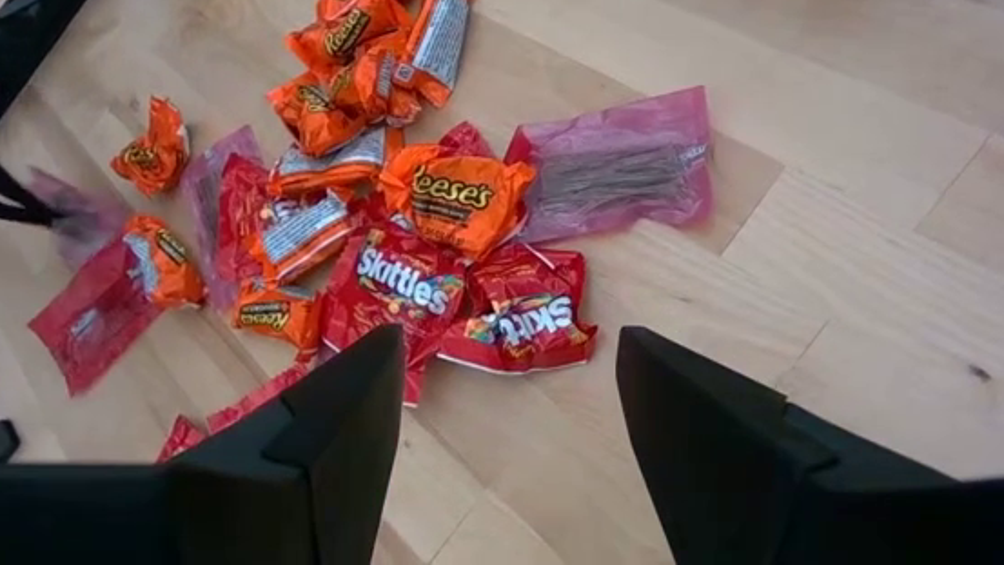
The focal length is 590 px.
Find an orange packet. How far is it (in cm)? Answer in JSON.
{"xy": [147, 164], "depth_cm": 39.1}
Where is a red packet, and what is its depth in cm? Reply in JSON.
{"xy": [89, 322], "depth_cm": 39.0}
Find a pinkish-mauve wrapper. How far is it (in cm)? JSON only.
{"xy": [663, 120], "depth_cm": 26.3}
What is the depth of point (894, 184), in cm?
22.8
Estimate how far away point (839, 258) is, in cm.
22.9
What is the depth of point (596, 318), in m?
0.261
